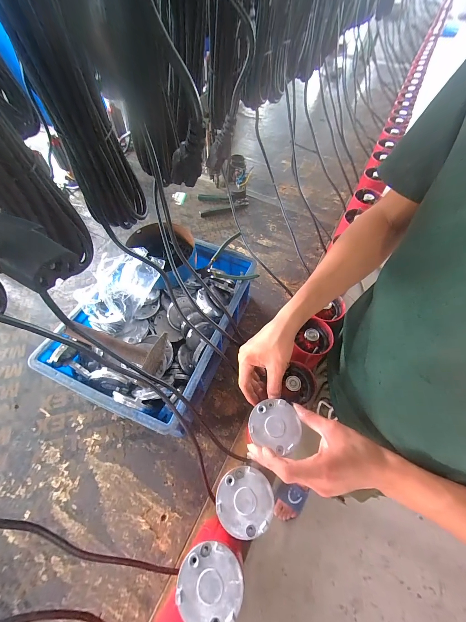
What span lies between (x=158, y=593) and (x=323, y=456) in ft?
1.262

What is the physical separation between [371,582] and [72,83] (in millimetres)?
1689

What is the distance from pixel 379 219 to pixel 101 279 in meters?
0.499

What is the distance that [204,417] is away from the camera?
0.529m

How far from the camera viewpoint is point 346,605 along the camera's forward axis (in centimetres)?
96.2

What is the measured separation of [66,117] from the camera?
0.226 meters

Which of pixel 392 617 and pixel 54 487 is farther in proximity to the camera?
pixel 392 617

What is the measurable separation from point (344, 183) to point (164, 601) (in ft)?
4.249

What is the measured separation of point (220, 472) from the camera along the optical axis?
475 mm

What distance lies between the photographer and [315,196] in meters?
0.950

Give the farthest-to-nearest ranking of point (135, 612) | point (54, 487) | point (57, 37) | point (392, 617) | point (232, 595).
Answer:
1. point (392, 617)
2. point (54, 487)
3. point (135, 612)
4. point (232, 595)
5. point (57, 37)

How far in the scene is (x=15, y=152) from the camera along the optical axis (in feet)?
0.643

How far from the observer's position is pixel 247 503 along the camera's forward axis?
317 mm

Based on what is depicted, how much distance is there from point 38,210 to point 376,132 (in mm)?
1803

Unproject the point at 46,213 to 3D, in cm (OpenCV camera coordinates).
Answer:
(-18.1, -9.5, 23.6)

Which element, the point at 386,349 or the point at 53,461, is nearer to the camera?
the point at 386,349

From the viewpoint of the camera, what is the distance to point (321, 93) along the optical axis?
1572 millimetres

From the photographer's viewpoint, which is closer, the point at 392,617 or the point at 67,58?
the point at 67,58

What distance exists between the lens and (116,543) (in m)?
0.423

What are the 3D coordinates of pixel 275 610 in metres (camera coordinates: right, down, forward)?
(0.164, 1.151, 0.938)

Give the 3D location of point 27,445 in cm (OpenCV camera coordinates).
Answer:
(-41.7, 27.2, 49.3)

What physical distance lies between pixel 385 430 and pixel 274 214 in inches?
30.50

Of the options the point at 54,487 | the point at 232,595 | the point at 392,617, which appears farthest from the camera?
the point at 392,617
